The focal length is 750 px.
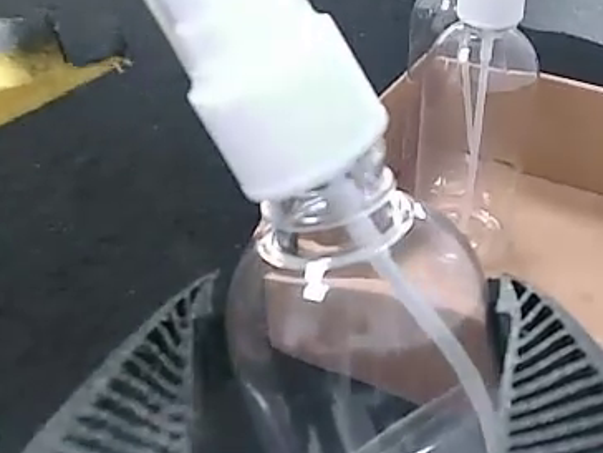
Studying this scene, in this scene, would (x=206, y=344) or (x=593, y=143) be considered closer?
(x=206, y=344)

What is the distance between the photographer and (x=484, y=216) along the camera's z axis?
29.9cm

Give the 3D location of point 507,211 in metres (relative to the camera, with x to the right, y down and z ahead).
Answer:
(0.084, -0.006, 0.300)

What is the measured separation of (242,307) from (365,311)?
2.0 cm

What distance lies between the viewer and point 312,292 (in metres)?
0.11

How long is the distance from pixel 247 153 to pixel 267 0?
0.02m

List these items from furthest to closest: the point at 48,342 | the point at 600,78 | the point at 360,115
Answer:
1. the point at 600,78
2. the point at 48,342
3. the point at 360,115

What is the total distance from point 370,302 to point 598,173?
244 millimetres

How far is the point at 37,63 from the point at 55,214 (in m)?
0.19

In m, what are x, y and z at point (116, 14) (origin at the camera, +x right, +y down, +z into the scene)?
(-0.114, -0.132, 0.469)

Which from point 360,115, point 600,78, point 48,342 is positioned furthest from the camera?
point 600,78

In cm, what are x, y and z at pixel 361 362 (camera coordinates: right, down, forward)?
(0.9, 2.0, 11.2)

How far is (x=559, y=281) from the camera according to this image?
0.29m

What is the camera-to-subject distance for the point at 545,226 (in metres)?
0.31

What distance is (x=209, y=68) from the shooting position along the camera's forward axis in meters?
0.10

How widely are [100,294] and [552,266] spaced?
6.96 inches

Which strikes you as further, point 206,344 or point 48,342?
point 48,342

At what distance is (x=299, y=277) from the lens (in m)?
0.11

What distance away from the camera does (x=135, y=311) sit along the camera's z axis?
289mm

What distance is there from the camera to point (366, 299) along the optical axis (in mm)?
109

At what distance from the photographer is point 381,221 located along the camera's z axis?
0.11 meters
